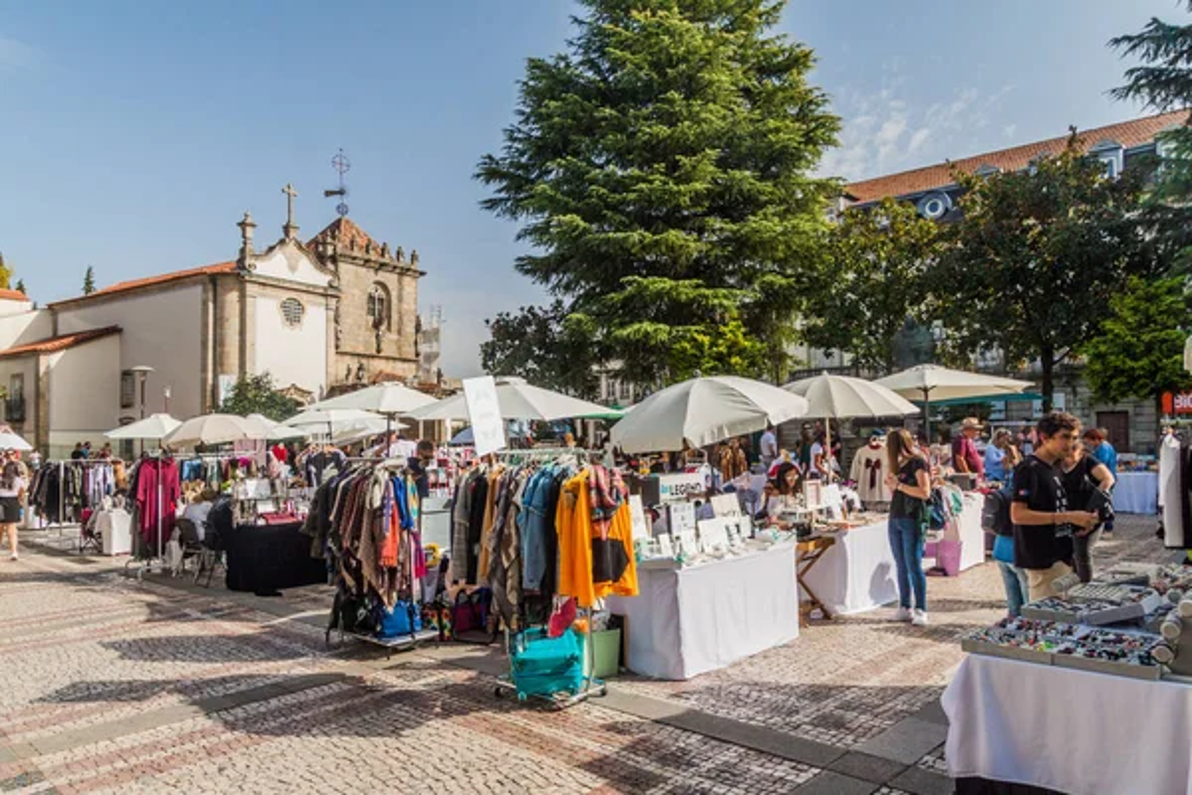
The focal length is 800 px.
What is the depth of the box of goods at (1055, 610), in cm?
386.5
